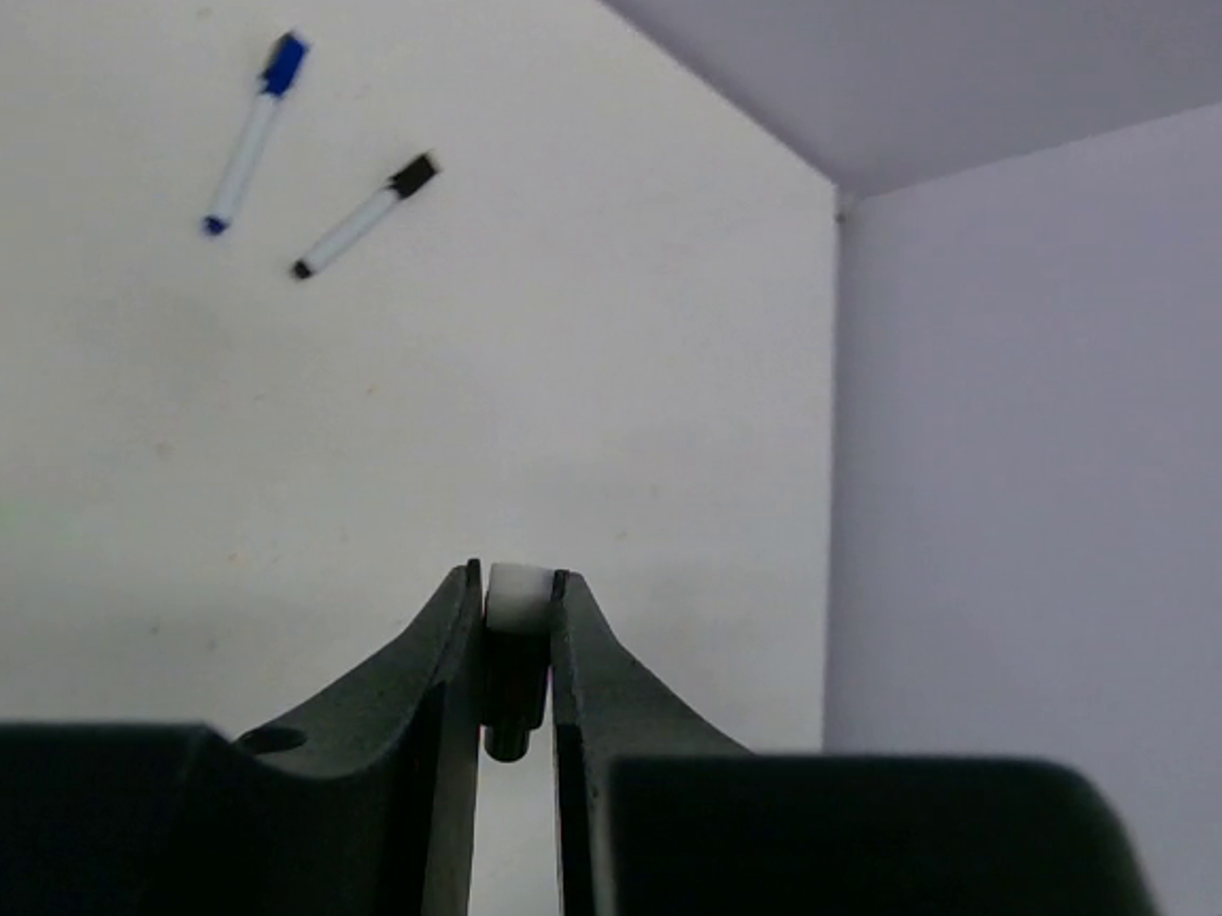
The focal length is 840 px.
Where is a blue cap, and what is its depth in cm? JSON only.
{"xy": [287, 56], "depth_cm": 38.3}
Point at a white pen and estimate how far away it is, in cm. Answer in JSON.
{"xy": [419, 173], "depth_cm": 43.7}
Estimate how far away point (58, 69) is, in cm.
32.2
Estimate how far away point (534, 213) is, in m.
0.510
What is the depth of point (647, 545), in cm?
58.4
